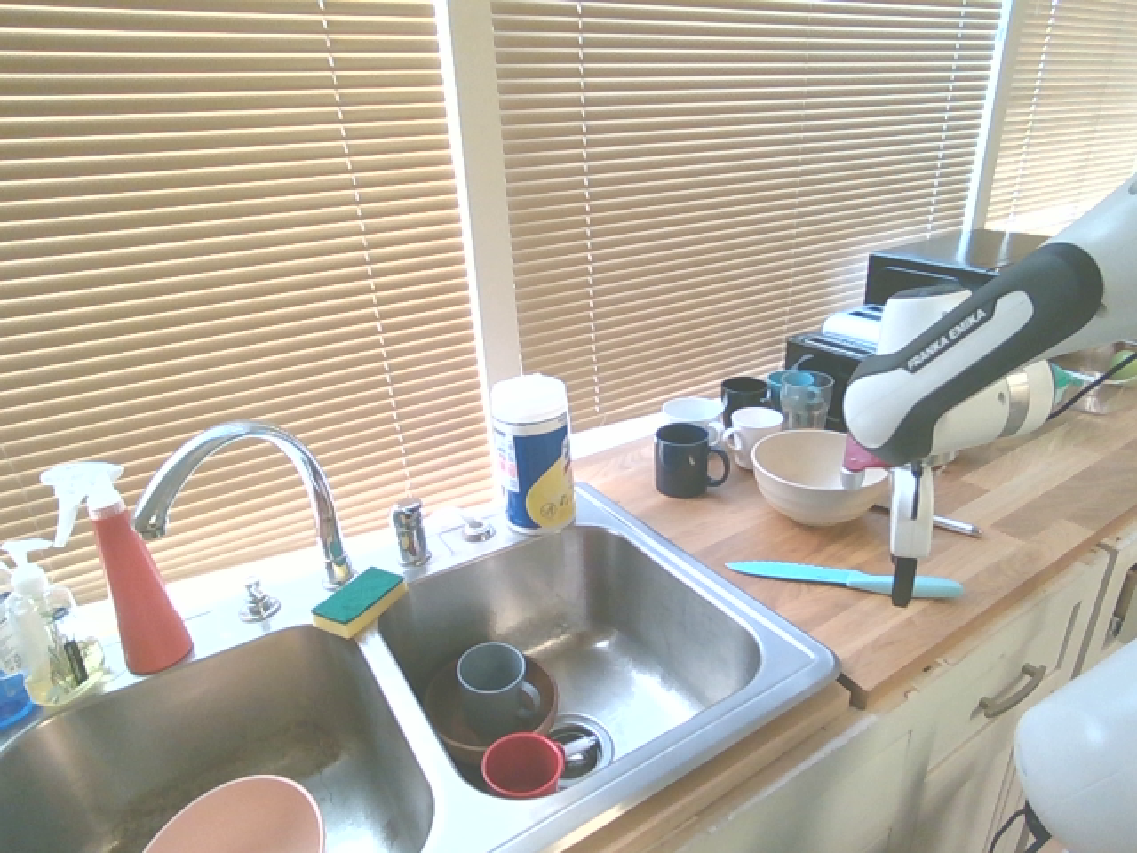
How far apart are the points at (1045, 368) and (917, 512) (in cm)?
17.2
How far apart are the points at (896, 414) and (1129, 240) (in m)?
0.200
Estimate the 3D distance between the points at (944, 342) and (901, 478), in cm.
22.0
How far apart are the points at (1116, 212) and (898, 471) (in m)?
0.340
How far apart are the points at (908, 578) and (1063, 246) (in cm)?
42.3
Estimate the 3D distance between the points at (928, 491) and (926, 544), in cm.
5.4
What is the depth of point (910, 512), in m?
0.681
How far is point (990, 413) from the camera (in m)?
0.589
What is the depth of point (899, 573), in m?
0.759
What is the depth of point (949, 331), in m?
0.518
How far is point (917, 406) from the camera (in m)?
0.557
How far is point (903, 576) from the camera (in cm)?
76.0
